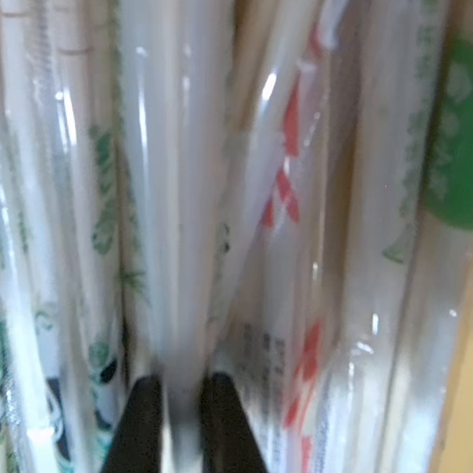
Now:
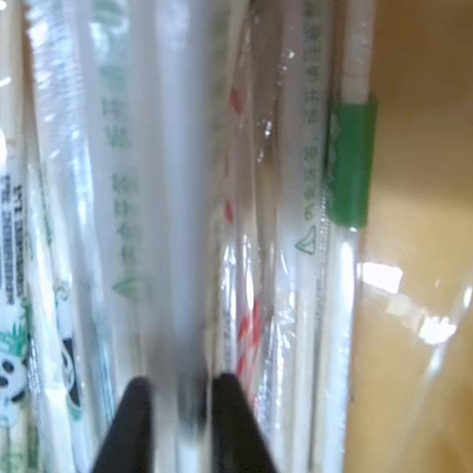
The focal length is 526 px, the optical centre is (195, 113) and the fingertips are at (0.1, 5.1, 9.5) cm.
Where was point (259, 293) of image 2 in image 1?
[323, 316]
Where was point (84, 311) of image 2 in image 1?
[76, 339]
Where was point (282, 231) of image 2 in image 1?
[364, 233]
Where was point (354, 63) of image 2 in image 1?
out of view
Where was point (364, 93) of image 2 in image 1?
out of view
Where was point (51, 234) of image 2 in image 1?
[28, 237]
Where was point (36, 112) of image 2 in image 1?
[3, 57]
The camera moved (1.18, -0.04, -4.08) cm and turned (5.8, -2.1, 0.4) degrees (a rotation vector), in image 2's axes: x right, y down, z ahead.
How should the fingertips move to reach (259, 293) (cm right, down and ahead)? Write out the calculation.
Same point in image 1: (323, 316)
Lens distortion: small
Corrected for the turn = (323, 316) rotated by (-5.8, 2.1, -0.4) degrees = (352, 381)
Parallax in x = 352 − 259 = 93 px
Pixels from centre = 352 − 195 = 157 px
Depth = (focal length × move right − pixels from centre × move ahead) / parallax = (526 × 1.18 − 157 × (-4.08)) / 93 = (620.68 − (-640.56)) / 93 = 1261.24 / 93 = 13.6 cm
Right of the camera ≈ 1.6 cm
Down from the camera ≈ 4.3 cm
Offset = (right, down, depth) − fingertips = (1.6, 4.3, 13.6) − (0.1, 5.1, 9.5) = (1.5, -0.8, 4.1) cm
If I closed now, would that point be between the fingertips? no
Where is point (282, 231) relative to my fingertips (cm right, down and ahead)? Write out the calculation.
Same point in image 1: (364, 233)
Lens distortion: small
Corrected for the turn = (364, 233) rotated by (-5.8, 2.1, -0.4) degrees = (392, 291)
Parallax in x = 392 − 282 = 110 px
Pixels from centre = 392 − 195 = 197 px
Depth = (focal length × move right − pixels from centre × move ahead) / parallax = (526 × 1.18 − 197 × (-4.08)) / 110 = (620.68 − (-803.76)) / 110 = 1424.44 / 110 = 12.9 cm
Right of the camera ≈ 2.1 cm
Down from the camera ≈ 2.7 cm
Offset = (right, down, depth) − fingertips = (2.1, 2.7, 12.9) − (0.1, 5.1, 9.5) = (2.0, -2.4, 3.4) cm
If I closed now, would that point be between the fingertips? no
